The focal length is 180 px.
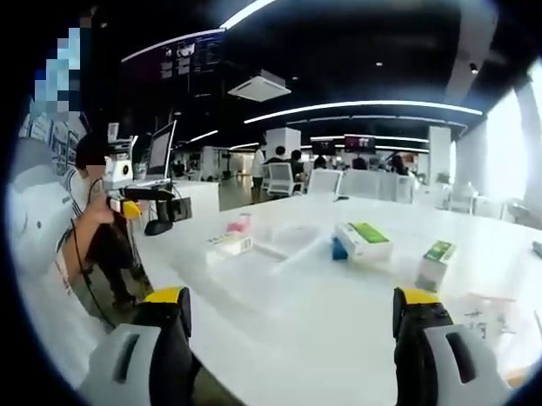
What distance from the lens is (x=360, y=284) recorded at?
25.2 centimetres

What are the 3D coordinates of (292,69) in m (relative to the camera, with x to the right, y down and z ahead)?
(0.316, -2.396, 2.645)

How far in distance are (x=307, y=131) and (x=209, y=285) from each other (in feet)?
18.076

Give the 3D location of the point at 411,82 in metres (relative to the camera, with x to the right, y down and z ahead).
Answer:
(2.502, -2.304, 2.094)

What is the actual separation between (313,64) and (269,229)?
3.166m

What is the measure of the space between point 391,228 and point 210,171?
4.792 m

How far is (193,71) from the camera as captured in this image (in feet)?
2.014

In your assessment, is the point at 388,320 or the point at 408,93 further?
the point at 408,93

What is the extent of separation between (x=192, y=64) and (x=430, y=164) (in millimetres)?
5869

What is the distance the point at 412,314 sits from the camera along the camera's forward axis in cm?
5.8

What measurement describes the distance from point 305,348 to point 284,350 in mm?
22

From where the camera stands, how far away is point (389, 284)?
0.777ft

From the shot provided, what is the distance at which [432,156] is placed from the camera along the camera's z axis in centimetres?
371.3

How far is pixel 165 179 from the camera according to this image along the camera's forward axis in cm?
65.5

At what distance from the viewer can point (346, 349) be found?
0.137 metres

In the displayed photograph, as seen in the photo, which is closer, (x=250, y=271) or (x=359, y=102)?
(x=250, y=271)

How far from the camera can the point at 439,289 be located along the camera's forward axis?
178 millimetres

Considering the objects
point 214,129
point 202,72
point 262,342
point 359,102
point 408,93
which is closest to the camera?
point 262,342

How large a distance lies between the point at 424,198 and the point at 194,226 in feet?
11.567

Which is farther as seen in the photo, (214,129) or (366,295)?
(214,129)

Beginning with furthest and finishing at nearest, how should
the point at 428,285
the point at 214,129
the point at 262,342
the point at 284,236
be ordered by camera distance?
the point at 214,129, the point at 284,236, the point at 428,285, the point at 262,342

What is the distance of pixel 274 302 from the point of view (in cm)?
23.0

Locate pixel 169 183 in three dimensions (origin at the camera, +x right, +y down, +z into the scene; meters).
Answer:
(-0.421, -0.084, 0.675)
